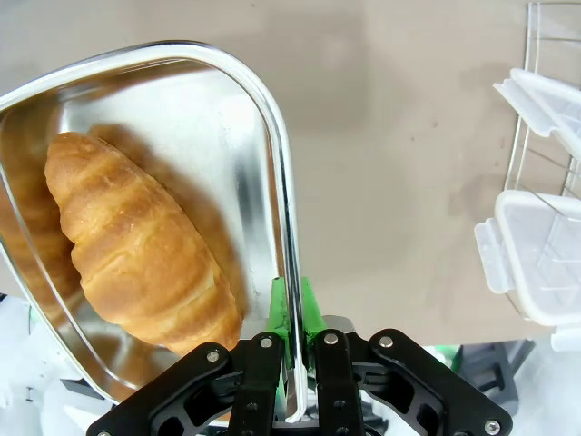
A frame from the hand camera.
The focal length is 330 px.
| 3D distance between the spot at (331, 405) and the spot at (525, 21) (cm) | 35.4 |
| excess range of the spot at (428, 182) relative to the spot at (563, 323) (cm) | 12.0 |
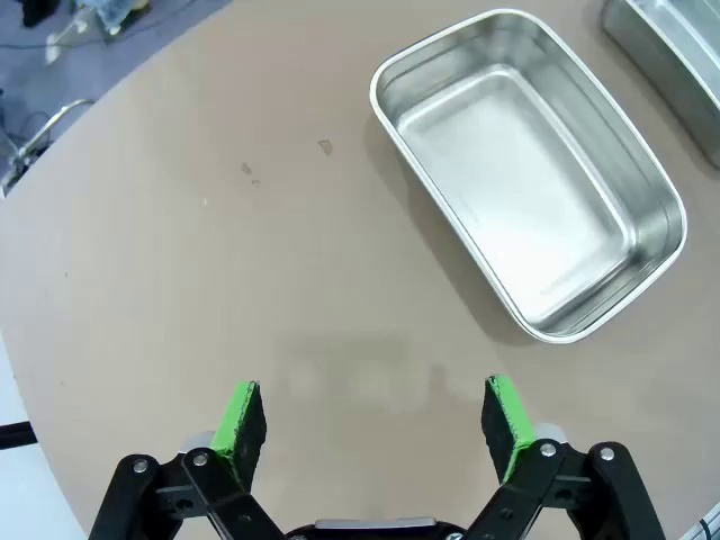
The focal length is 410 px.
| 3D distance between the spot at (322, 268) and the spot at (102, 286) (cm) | 18.4 |
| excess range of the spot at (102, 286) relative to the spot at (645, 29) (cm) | 8.3 |
